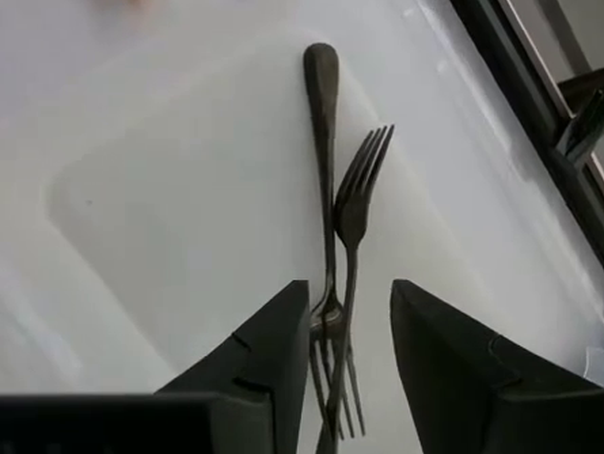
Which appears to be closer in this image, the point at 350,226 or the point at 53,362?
the point at 53,362

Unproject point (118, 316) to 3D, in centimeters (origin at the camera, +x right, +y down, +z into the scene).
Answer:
(-8.6, 4.2, 21.0)

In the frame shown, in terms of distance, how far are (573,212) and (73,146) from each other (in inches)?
11.77

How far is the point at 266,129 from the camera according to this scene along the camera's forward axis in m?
0.233

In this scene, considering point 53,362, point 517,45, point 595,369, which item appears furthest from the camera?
point 517,45

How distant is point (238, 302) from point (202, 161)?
0.073m

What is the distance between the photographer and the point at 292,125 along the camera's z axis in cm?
23.7

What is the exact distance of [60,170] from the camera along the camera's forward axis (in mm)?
206

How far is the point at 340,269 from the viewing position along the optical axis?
0.242m

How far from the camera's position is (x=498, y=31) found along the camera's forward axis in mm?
263

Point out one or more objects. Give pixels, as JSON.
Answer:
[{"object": "clear mat", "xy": [130, 219]}]

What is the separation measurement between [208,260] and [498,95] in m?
0.204

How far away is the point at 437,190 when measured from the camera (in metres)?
0.260

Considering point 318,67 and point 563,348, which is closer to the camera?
point 318,67

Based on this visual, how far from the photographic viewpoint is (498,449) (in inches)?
2.34

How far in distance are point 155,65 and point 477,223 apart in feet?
0.657

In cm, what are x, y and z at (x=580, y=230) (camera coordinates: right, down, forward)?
(18.7, 0.2, 28.8)

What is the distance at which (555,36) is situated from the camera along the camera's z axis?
1.346 meters
